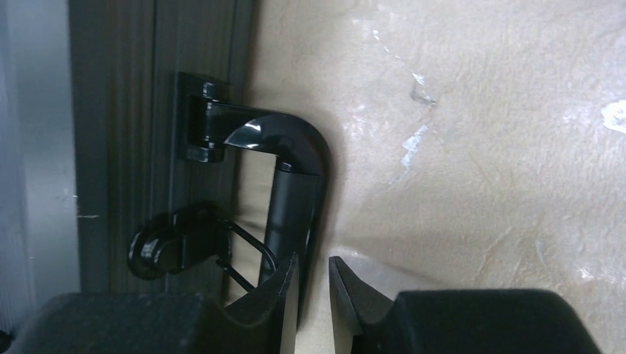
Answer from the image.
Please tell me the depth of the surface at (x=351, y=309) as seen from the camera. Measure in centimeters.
7.7

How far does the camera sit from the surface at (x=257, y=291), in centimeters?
9.3

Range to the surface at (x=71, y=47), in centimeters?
9.6

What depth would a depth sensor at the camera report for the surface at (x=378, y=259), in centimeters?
15.8

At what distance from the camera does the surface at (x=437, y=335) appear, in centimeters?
3.1

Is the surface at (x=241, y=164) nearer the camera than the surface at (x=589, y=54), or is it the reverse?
surface at (x=589, y=54)

